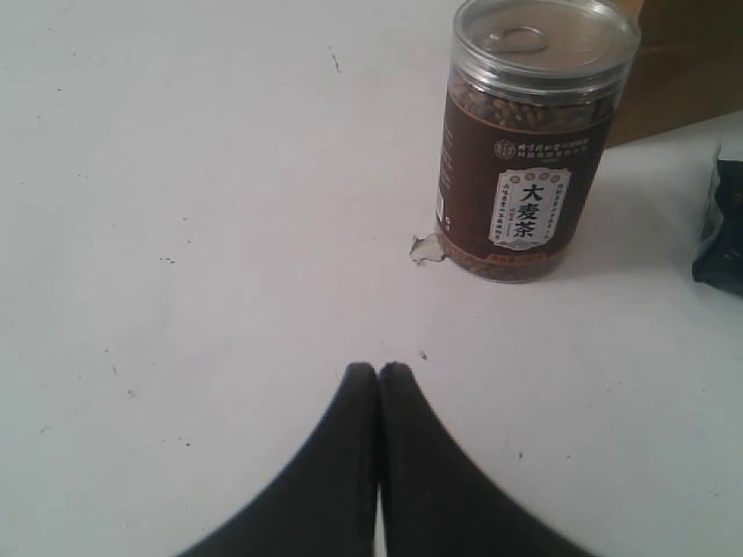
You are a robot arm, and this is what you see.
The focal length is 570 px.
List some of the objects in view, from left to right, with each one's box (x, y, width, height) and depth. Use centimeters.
1. brown tea jar: [437, 0, 203, 282], 21.6 cm
2. cardboard box: [608, 0, 135, 145], 35.0 cm
3. black plastic packet: [692, 157, 51, 139], 27.1 cm

